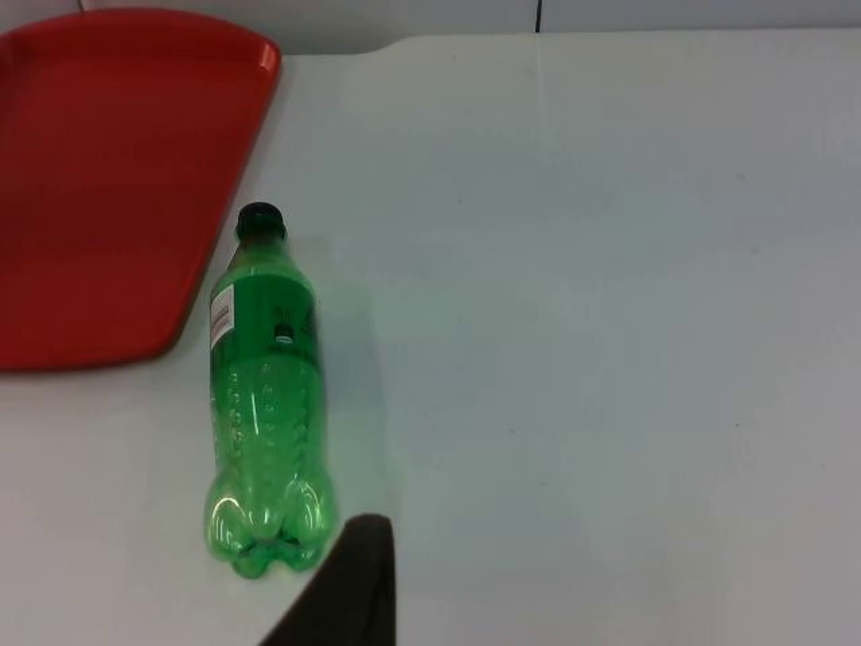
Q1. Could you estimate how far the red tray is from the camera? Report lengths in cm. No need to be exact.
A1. 65 cm

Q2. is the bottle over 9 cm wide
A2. No

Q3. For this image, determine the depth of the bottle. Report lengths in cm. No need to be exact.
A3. 38 cm

